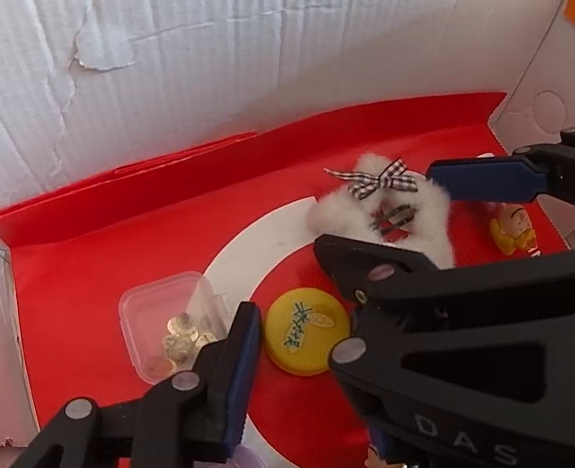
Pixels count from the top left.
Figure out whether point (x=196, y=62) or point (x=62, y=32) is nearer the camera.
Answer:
In the depth comparison of point (x=62, y=32) and point (x=196, y=62), the closer one is point (x=62, y=32).
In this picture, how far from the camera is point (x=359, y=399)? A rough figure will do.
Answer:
Point (x=359, y=399) appears at a camera distance of 7 cm.
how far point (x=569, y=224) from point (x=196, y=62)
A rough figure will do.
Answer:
Measured point to point, point (x=569, y=224) and point (x=196, y=62) are 19 cm apart.
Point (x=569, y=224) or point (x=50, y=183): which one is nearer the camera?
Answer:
For point (x=569, y=224) versus point (x=50, y=183), closer to the camera is point (x=50, y=183).
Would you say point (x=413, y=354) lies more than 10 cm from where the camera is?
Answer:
no
